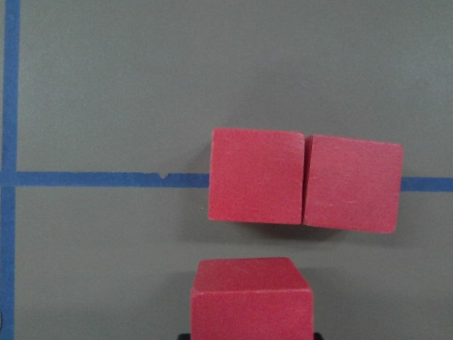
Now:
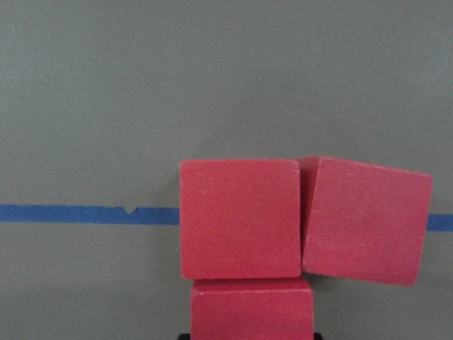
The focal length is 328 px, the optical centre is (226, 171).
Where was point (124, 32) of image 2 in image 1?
[157, 30]
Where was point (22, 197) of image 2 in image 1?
[75, 166]
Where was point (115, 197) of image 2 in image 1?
[151, 165]
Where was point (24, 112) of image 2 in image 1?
[77, 97]
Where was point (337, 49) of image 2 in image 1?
[332, 42]
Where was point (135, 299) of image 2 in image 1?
[168, 249]
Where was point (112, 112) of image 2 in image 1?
[148, 96]
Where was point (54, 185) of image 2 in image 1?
[101, 156]
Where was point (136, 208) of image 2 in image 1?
[169, 174]
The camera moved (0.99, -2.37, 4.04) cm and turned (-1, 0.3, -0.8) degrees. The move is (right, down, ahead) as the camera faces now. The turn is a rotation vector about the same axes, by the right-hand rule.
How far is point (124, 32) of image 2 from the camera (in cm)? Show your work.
Same point in image 1: (157, 30)
Lens distortion: small
Corrected for the turn = (157, 30) rotated by (1, -0.3, 0.8) degrees = (157, 22)
Disparity in x = 157 - 124 = 33 px
Pixels from centre = 157 - 226 = -69 px
Depth = (focal length * move right - pixels from centre * move ahead) / disparity = (328 * 0.99 - (-69) * 4.04) / 33 = (324.72 - (-278.76)) / 33 = 603.48 / 33 = 18.3 cm
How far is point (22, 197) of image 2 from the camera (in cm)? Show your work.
Same point in image 1: (75, 166)
Lens distortion: small
Corrected for the turn = (75, 166) rotated by (1, -0.3, 0.8) degrees = (73, 158)
Disparity in x = 73 - 22 = 51 px
Pixels from centre = 73 - 226 = -153 px
Depth = (focal length * move right - pixels from centre * move ahead) / disparity = (328 * 0.99 - (-153) * 4.04) / 51 = (324.72 - (-618.12)) / 51 = 942.84 / 51 = 18.5 cm
